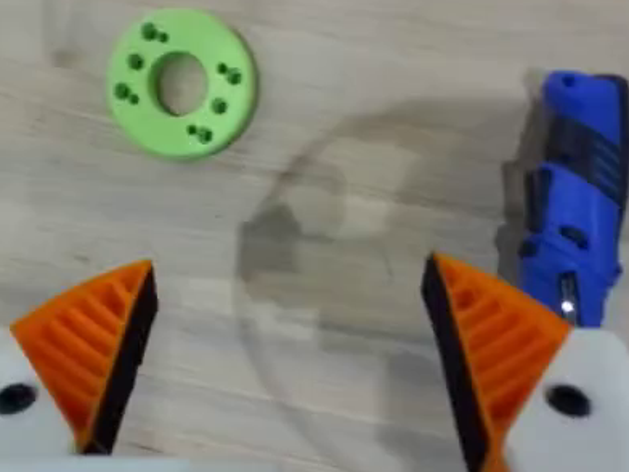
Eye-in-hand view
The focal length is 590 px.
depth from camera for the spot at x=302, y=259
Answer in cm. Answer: 37.7 cm
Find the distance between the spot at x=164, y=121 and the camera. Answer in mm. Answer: 350 mm
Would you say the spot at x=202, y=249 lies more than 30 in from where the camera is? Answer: No
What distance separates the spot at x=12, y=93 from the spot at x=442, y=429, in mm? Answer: 356 mm
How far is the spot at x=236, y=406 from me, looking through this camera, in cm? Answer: 39.3 cm
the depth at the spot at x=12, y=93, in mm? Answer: 373 mm
